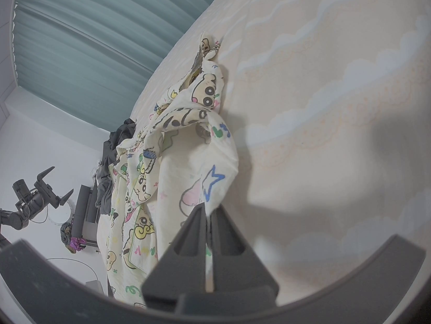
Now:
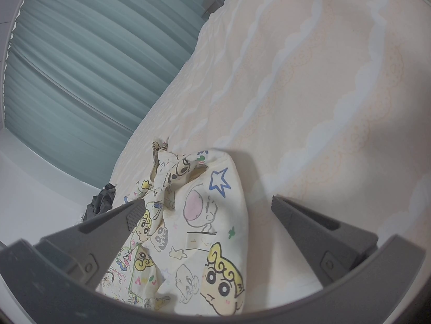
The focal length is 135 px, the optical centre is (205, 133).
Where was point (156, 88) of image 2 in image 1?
[181, 24]
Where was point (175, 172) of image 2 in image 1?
moved
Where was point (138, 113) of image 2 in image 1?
[160, 53]
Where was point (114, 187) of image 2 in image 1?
[134, 122]
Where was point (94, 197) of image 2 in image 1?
[112, 133]
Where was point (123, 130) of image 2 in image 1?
[144, 71]
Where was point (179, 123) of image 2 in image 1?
[245, 12]
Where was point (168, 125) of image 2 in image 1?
[221, 25]
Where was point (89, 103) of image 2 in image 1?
[107, 44]
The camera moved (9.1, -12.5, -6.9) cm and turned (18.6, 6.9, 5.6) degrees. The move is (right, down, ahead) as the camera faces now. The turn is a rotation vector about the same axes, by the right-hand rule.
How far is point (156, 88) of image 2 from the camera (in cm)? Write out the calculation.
Match in image 1: (181, 24)
Lens distortion: too large to triangulate
Estimated depth ≈ 140.8 cm
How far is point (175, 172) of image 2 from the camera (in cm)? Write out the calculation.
Match in image 1: it moved, so can't triangulate
Estimated depth ≈ 14.5 cm
